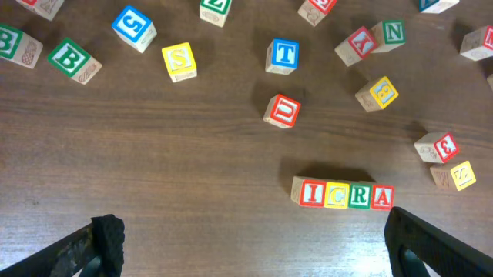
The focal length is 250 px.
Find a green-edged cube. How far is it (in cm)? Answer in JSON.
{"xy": [360, 191], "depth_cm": 30.0}
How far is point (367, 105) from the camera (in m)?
0.33
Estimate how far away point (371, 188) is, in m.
0.30
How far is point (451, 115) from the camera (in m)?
0.36
